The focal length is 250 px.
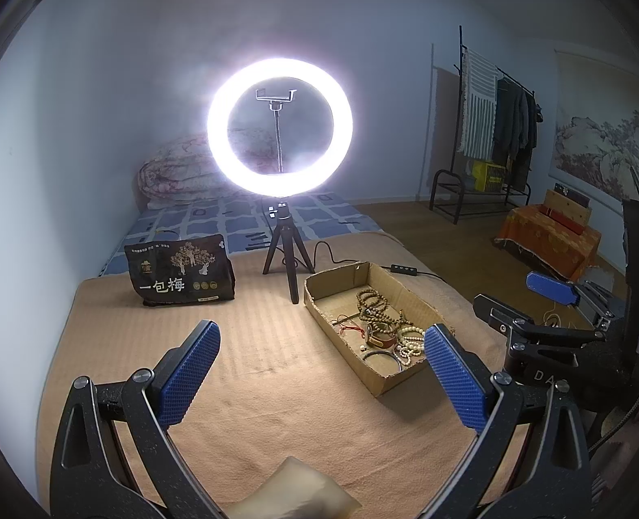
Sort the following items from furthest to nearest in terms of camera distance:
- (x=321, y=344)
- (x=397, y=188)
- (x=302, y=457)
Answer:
(x=397, y=188)
(x=321, y=344)
(x=302, y=457)

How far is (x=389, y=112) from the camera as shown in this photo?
5.450ft

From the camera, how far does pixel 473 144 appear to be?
1584mm

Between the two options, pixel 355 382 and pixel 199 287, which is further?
pixel 199 287

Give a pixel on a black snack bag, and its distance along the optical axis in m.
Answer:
[181, 275], 0.465 m

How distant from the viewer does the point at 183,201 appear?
104.8 centimetres

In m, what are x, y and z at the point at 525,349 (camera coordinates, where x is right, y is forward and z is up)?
(0.105, 0.089, -0.047)

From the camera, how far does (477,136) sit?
1.556 meters

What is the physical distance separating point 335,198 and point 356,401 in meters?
0.982

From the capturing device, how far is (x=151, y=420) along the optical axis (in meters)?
0.048

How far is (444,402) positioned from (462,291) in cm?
91.4

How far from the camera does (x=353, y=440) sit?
26.9 centimetres

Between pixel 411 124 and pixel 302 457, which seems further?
pixel 411 124

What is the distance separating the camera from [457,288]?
108.8 cm

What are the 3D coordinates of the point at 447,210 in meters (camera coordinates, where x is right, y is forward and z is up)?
(1.123, 1.964, 0.424)

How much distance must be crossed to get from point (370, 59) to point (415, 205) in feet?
4.244

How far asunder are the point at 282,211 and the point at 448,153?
2224mm

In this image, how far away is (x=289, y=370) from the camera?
37.0 cm

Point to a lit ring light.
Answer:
[280,127]
